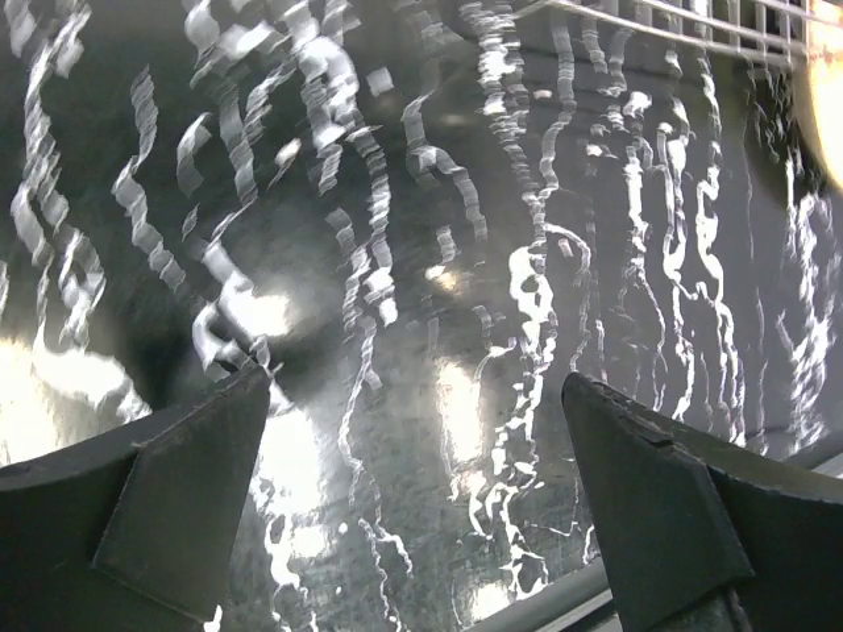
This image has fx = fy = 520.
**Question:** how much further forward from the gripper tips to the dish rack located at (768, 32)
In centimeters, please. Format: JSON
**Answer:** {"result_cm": 34.8}

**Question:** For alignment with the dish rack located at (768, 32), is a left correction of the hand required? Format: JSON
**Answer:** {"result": false}

